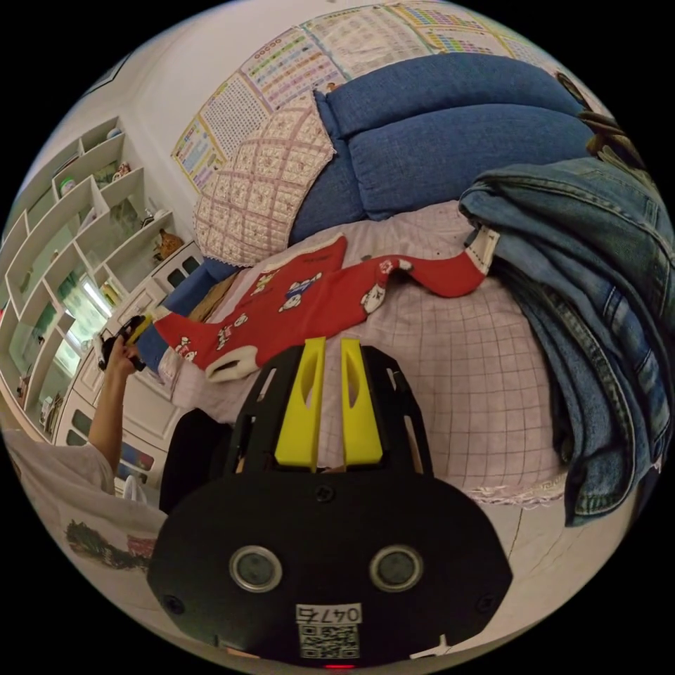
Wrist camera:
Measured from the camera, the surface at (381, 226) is 0.992 meters away.
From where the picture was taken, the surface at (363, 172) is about 0.936 meters away.
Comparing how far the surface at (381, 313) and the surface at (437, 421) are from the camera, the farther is the surface at (381, 313).
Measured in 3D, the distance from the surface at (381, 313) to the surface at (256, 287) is 1.020 meters.
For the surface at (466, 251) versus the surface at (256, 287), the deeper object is the surface at (256, 287).
